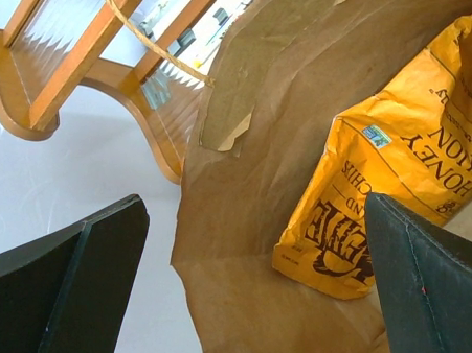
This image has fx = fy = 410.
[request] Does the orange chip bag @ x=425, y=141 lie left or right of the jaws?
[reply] right
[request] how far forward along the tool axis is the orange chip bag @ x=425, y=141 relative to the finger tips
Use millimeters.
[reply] 142 millimeters
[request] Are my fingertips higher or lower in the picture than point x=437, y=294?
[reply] higher
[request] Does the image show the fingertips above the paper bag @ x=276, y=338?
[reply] yes
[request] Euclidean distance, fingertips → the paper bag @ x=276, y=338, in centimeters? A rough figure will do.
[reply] 19 centimeters
